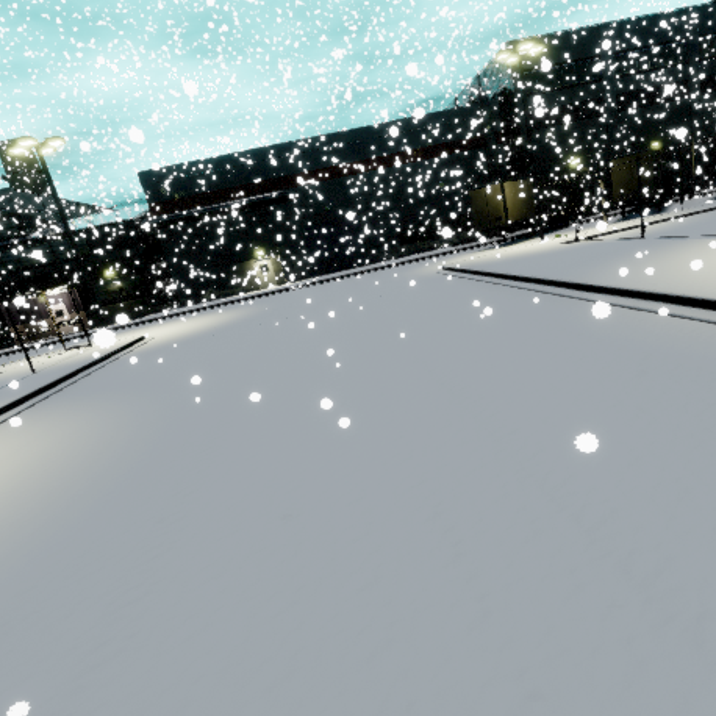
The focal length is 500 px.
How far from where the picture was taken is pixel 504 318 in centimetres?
1168

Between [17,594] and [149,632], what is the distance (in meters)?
1.91

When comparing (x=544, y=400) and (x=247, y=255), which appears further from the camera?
(x=247, y=255)

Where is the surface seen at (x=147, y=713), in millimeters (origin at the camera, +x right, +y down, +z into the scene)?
(-1270, 2165, 3062)

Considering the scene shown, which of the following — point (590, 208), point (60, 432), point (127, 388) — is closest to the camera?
point (60, 432)

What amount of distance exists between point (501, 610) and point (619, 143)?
5084 centimetres

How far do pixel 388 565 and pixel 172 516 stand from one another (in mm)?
2865

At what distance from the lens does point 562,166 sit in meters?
43.7

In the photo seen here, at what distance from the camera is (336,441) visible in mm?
6596

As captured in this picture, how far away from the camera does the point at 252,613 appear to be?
146 inches

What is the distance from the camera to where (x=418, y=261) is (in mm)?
37562

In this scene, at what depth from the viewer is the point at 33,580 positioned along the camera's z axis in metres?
4.99

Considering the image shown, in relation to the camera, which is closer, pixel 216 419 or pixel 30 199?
pixel 216 419

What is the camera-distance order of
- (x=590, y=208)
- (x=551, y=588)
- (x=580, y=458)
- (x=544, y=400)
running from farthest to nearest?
1. (x=590, y=208)
2. (x=544, y=400)
3. (x=580, y=458)
4. (x=551, y=588)

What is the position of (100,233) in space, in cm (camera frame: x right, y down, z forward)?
(-2043, -988, 4178)

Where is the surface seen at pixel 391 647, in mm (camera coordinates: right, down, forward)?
(215, 1809, 3053)

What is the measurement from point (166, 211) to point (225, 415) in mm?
37852

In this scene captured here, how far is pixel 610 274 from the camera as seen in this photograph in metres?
12.6

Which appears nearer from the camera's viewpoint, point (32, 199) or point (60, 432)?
point (60, 432)

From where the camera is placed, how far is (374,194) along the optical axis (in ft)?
141

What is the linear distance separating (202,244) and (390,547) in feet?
139

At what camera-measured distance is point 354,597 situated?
3.58 m

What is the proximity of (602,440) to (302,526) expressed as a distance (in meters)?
3.12
